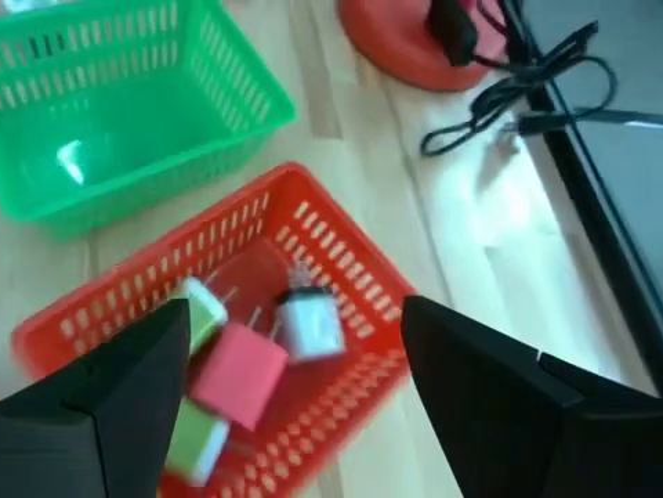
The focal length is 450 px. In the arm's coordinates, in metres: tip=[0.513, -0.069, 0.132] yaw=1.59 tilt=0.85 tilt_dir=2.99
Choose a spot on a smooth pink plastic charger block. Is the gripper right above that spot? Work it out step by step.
Smooth pink plastic charger block: at (236, 381)
Going straight down, the gripper lands at: (245, 396)
Offset right in the picture ≈ -0.005 m
Offset up in the picture ≈ 0.007 m
Picture right, in the arm's axes = (cos(yaw), sin(yaw)) = (cos(1.59), sin(1.59)) = (-0.019, 1.000)
Picture up, in the arm's axes = (-sin(yaw), cos(yaw)) = (-1.000, -0.019)
Move = offset right · picture right + offset up · picture up = -0.005 · (-0.019, 1.000) + 0.007 · (-1.000, -0.019) = (-0.007, -0.005) m
Target = tip + move = (0.513, -0.069) + (-0.007, -0.005) = (0.506, -0.074) m
Distance to move = √((-0.007)² + (-0.005)²) = 0.009 m
Lined up (within 0.02 m)? 0.009 < 0.02, so yes
